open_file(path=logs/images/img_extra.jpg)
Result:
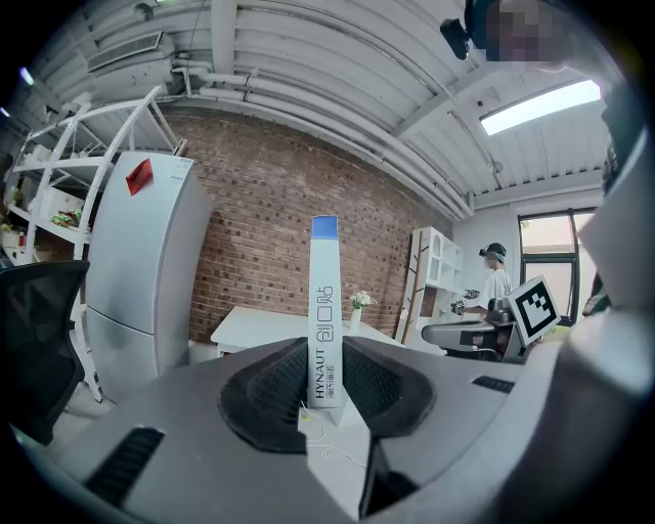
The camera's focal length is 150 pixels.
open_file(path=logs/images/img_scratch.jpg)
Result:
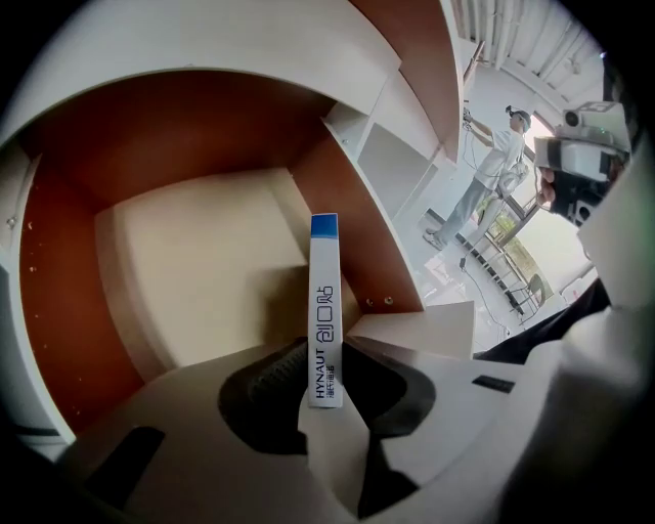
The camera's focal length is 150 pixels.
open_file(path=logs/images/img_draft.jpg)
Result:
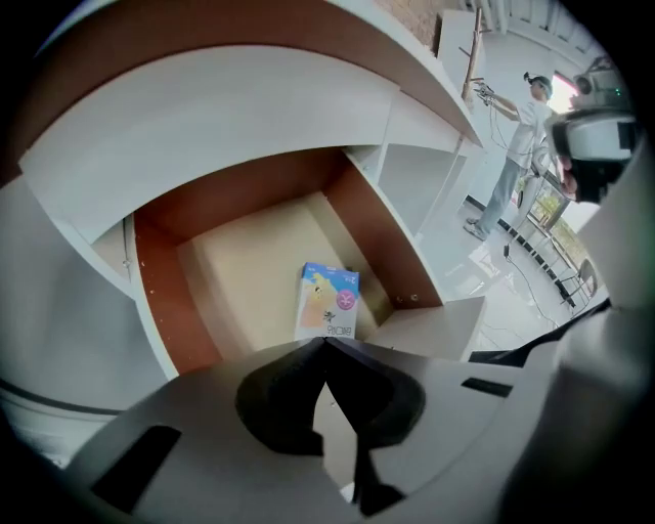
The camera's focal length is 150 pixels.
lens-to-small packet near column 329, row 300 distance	0.21 m
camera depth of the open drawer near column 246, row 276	0.20 m
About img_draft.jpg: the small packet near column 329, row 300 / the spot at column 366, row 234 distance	0.12 m
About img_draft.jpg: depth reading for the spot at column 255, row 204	0.22 m
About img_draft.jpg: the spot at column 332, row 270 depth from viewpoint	0.22 m
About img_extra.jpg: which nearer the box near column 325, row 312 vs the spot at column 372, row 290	the box near column 325, row 312
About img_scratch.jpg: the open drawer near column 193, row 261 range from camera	0.13 m
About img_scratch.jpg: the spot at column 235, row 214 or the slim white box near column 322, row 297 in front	the slim white box near column 322, row 297
